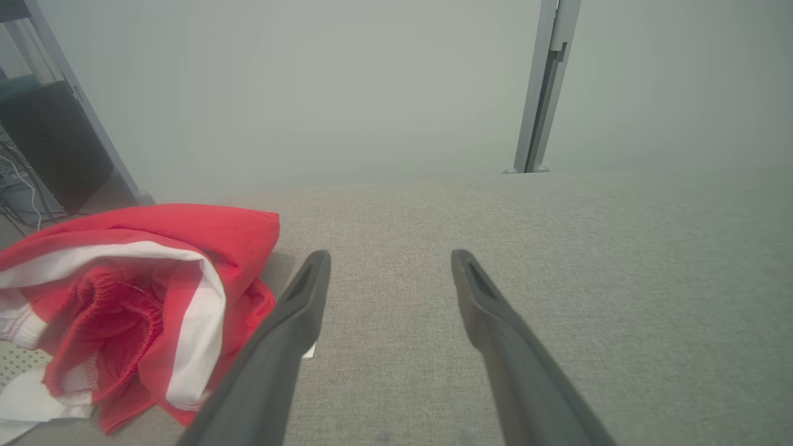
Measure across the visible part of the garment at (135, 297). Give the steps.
True size ≈ 13.9 cm
Edge pixels: (127, 208), (147, 409)
Size in pixels = √((147 - 127)² + (409 - 208)²) = 202 px
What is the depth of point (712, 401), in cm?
17.7
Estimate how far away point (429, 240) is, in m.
0.32
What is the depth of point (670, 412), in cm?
17.6
